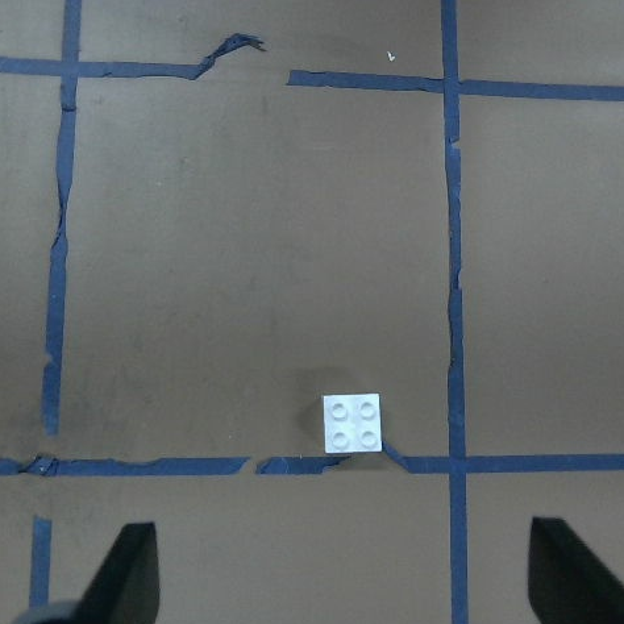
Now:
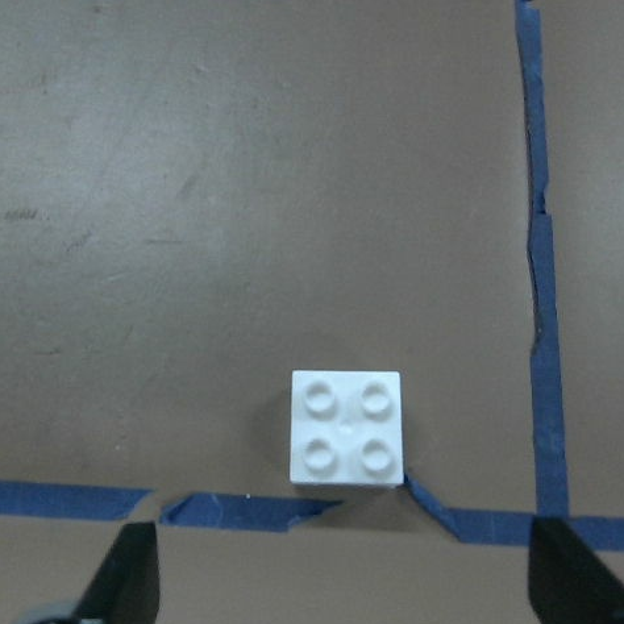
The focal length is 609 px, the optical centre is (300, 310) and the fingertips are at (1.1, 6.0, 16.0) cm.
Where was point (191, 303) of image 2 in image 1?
[260, 353]
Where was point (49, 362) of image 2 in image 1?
[185, 391]
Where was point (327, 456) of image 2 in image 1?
[344, 440]
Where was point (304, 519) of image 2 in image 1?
[330, 467]
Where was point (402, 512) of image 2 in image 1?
[380, 460]
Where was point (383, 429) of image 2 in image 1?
[371, 424]
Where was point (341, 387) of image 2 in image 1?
[349, 404]
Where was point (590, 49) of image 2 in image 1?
[490, 177]
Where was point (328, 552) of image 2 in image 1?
[343, 483]
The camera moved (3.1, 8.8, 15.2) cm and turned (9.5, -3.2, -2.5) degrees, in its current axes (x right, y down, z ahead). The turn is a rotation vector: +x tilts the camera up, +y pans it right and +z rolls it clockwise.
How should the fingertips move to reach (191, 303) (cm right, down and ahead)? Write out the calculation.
Match in image 1: (260, 353)
Lens distortion: small
With the camera's turn undone = (260, 353) rotated by (-9.5, 3.2, 2.5) degrees = (289, 455)
Shift in y = 455 - 303 = 152 px
Pixels from centre = 455 - 310 = 145 px
Depth = (focal length · move down - pixels from centre · move ahead) / shift = (609 · 8.8 - 145 · 15.2) / 152 = (5359.2 - 2204) / 152 = 3155.2 / 152 = 20.8 cm
Right of the camera = (x - centre x) · depth / focal length = (191 - 300) · 20.8 / 609 = -3.7 cm
Down from the camera = (y - centre y) · depth / focal length = (303 - 310) · 20.8 / 609 = -0.2 cm
Offset = (right, down, depth) - fingertips = (-3.7, -0.2, 20.8) - (1.1, 6.0, 16.0) = (-4.8, -6.2, 4.8) cm
Between the fingers? no
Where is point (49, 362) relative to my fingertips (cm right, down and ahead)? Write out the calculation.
Match in image 1: (185, 391)
Lens distortion: small
With the camera's turn undone = (185, 391) rotated by (-9.5, 3.2, 2.5) degrees = (211, 491)
Shift in x = 211 - 49 = 162 px
Pixels from centre = 211 - 300 = -89 px
Depth = (focal length · move right - pixels from centre · move ahead) / shift = (609 · 3.1 - (-89) · 15.2) / 162 = (1887.9 - (-1352.8)) / 162 = 3240.7 / 162 = 20.0 cm
Right of the camera = (x - centre x) · depth / focal length = (49 - 300) · 20.0 / 609 = -8.2 cm
Down from the camera = (y - centre y) · depth / focal length = (362 - 310) · 20.0 / 609 = 1.7 cm
Offset = (right, down, depth) - fingertips = (-8.2, 1.7, 20.0) - (1.1, 6.0, 16.0) = (-9.3, -4.3, 4.0) cm
Between the fingers? no
